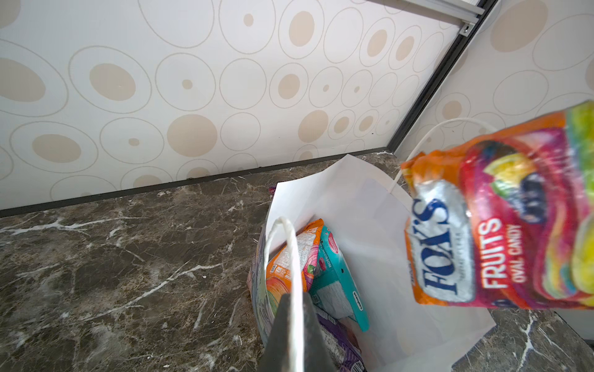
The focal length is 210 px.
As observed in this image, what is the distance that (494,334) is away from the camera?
0.44m

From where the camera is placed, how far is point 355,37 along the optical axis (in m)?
0.49

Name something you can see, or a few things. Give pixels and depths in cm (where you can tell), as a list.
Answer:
- teal pouch [333, 283]: 29.8 cm
- cord handle [294, 250]

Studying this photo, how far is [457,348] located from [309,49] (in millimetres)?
512

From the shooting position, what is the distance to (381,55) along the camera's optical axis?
557mm

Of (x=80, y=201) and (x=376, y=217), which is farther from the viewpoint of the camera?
(x=80, y=201)

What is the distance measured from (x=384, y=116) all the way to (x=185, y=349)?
806 mm

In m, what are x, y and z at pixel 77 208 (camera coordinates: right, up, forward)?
(-0.425, -0.042, 0.404)

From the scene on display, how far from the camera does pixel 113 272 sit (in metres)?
0.35

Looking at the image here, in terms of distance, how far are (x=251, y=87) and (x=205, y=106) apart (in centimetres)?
10.7

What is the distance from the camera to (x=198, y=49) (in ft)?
1.21

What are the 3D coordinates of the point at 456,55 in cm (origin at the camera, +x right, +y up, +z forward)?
(50.9, 38.0, 64.9)

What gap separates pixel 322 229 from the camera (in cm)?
32.4

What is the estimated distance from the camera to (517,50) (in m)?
0.55

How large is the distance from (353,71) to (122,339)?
27.16 inches

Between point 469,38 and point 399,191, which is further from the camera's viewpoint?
point 469,38

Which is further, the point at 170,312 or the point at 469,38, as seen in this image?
the point at 469,38

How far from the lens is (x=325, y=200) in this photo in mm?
302
